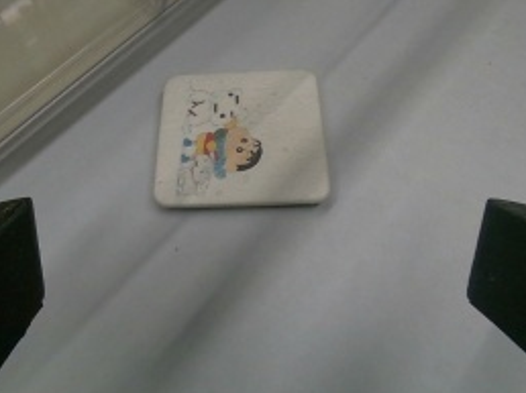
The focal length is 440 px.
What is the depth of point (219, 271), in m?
0.140
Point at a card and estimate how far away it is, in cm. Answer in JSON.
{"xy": [241, 151], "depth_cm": 15.5}
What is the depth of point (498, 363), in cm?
12.1
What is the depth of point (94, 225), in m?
0.151
